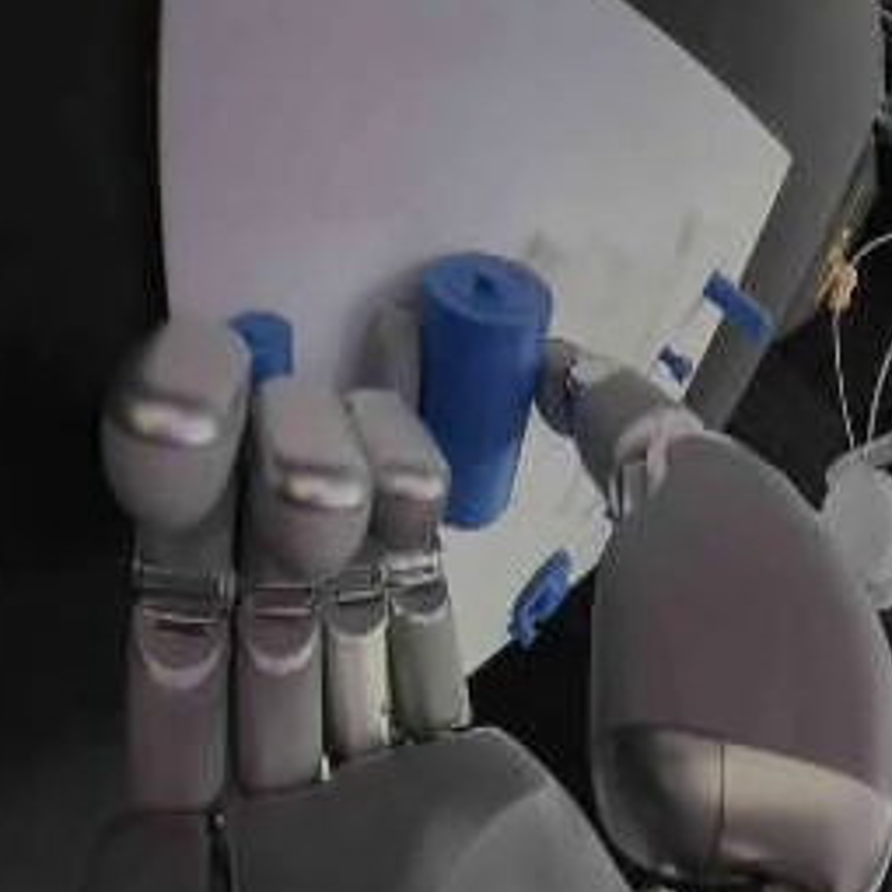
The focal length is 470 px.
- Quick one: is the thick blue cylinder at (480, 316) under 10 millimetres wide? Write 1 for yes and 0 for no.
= 0
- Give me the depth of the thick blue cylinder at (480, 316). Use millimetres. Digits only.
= 106
